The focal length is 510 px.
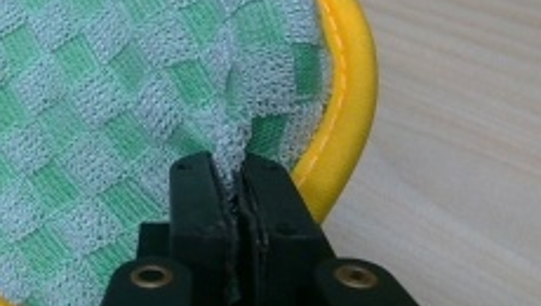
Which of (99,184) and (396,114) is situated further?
(396,114)

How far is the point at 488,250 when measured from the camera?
191mm

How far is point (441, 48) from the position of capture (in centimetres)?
22.3

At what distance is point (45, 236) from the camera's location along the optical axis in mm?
102

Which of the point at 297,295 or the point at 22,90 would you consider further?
the point at 22,90

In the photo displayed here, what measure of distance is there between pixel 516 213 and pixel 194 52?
0.478ft

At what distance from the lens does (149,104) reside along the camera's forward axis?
9.9cm

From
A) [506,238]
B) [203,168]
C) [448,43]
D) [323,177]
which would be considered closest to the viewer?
[203,168]

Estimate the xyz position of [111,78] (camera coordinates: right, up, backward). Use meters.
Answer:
(-0.033, 0.015, -0.103)

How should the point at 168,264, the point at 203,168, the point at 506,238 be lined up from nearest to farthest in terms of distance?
the point at 168,264
the point at 203,168
the point at 506,238

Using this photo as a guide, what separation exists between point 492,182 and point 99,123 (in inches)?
5.97

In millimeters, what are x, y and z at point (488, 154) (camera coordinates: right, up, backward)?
(78, -1, -205)

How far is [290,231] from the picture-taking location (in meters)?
0.08

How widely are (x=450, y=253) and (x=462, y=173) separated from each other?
3.1 centimetres

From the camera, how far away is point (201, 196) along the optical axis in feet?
0.28

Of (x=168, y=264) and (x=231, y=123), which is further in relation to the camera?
(x=231, y=123)

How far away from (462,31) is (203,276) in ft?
0.61

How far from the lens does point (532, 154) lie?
8.12 inches

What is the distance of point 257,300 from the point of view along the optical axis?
0.252 feet

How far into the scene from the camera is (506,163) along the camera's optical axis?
20.4cm

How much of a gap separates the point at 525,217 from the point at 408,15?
0.302 feet

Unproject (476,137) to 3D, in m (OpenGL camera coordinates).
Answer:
(0.075, 0.006, -0.207)

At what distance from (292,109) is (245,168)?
1.8 cm
